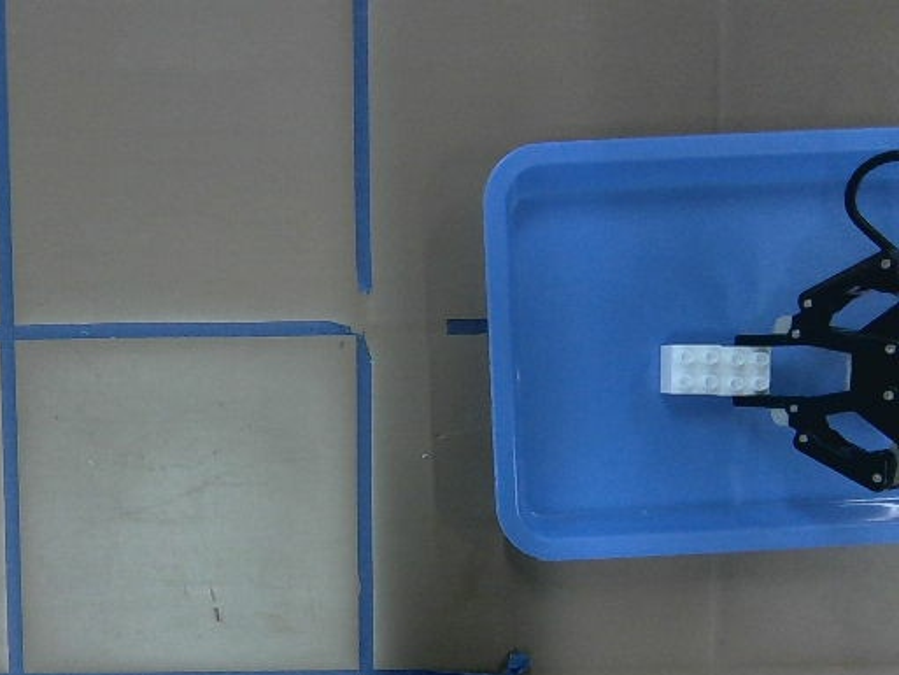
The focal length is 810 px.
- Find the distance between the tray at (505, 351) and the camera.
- 0.52 m from the camera.
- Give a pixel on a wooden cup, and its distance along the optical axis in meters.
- I can't spot any wooden cup.
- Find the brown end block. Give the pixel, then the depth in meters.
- No brown end block in view, so I can't say.
